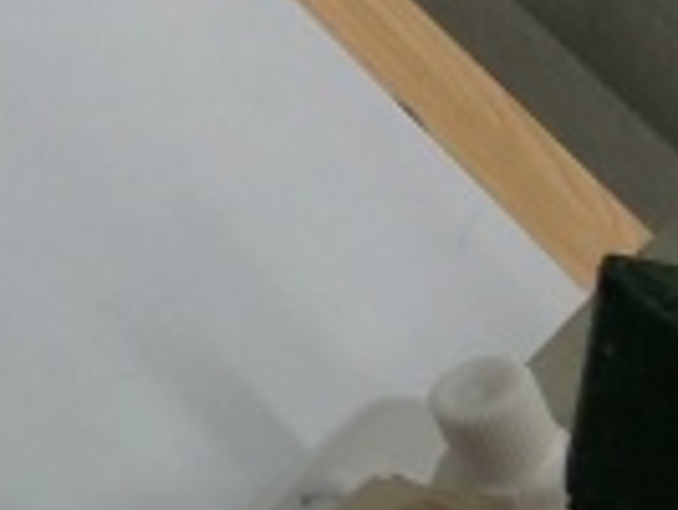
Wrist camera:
How much is the distance from the spot at <318, 170> to the spot at <573, 288>? Measure in mm. -> distance from the spot at <318, 170> to the spot at <573, 288> is roughly 115 mm
How much is the distance from the spot at <624, 492> to the spot at <247, 68>? Measure in mm. -> distance from the spot at <624, 492> to the spot at <247, 68> is roughly 359 mm
How much is the distance from the spot at <405, 145> to the spot at <629, 476>? Measure in mm. -> distance from the spot at <405, 145> to the spot at <629, 476> is roughly 372 mm
Is the spot at <624, 492> nearer than 70 mm to the camera or not? Yes or no? -> no
From the camera, how far is the spot at <456, 267>? Measure in mm. -> Along the camera's viewing axis, the spot at <456, 267> is 442 mm out.
Does the spot at <405, 145> lie farther from the camera than the spot at <629, 476>? Yes or no? -> yes
